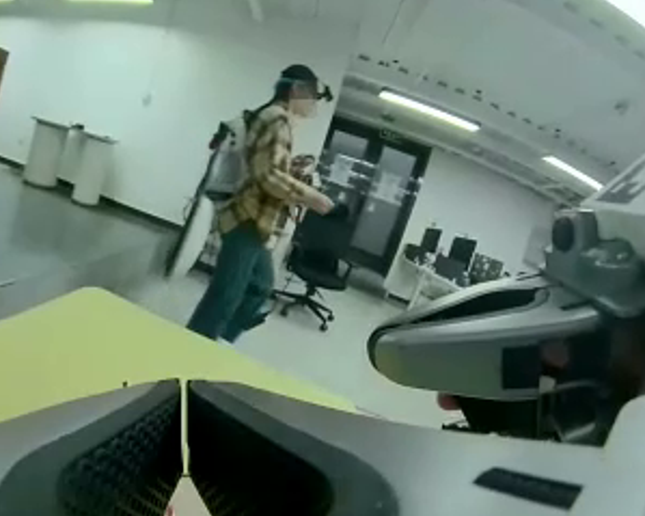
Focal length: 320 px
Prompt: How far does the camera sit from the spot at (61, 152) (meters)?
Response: ~2.73 m

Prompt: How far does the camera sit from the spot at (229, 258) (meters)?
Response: ~1.51 m

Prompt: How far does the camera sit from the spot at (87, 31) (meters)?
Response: ~2.68 m

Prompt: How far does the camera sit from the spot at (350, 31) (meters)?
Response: ~3.05 m

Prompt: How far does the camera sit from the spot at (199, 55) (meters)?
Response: ~2.92 m

